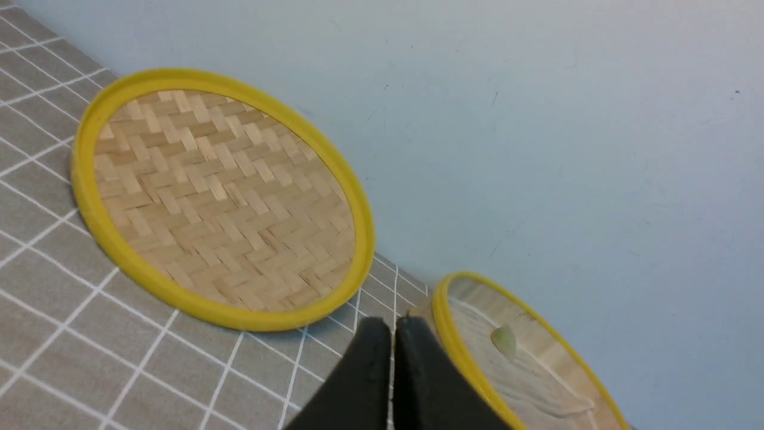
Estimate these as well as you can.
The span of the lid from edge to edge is 9.7 inches.
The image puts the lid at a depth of 17.1 inches.
